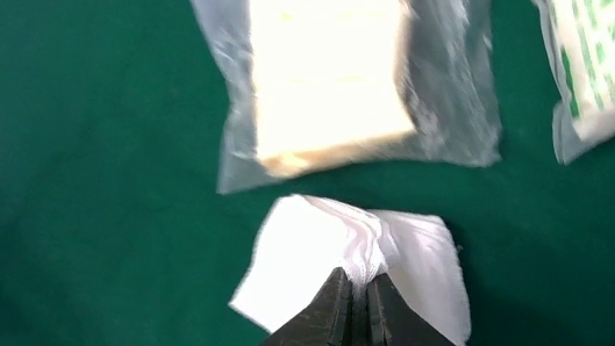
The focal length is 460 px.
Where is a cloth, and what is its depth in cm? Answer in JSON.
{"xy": [310, 236], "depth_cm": 14.4}
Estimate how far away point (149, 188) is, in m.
0.24
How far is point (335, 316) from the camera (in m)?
0.10
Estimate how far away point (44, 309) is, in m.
0.30
